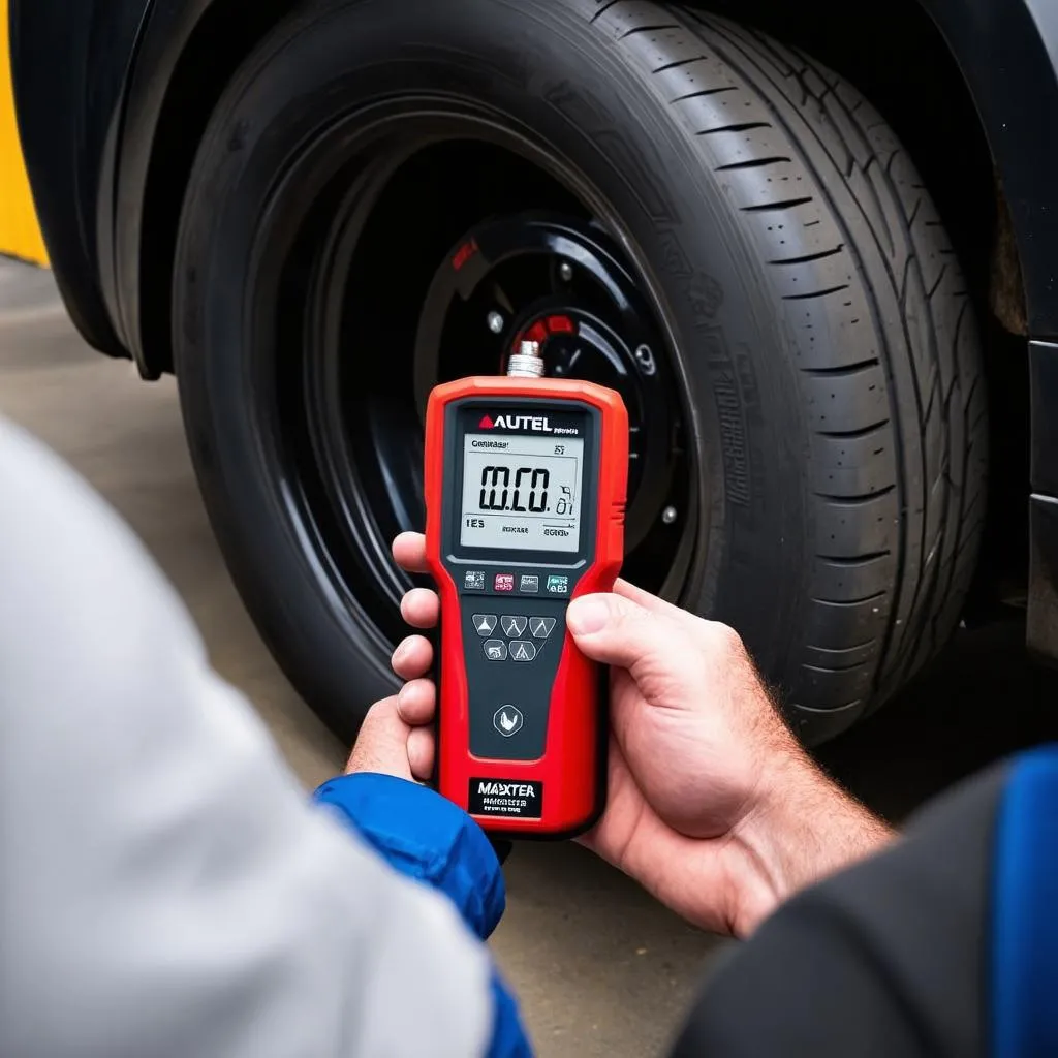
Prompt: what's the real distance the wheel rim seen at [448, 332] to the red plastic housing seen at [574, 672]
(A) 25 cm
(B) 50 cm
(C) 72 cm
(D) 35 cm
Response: D

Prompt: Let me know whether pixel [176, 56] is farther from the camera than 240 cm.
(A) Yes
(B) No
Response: B

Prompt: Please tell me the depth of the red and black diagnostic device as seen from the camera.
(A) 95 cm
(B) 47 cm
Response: A

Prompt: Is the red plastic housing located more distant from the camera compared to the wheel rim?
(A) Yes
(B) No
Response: B

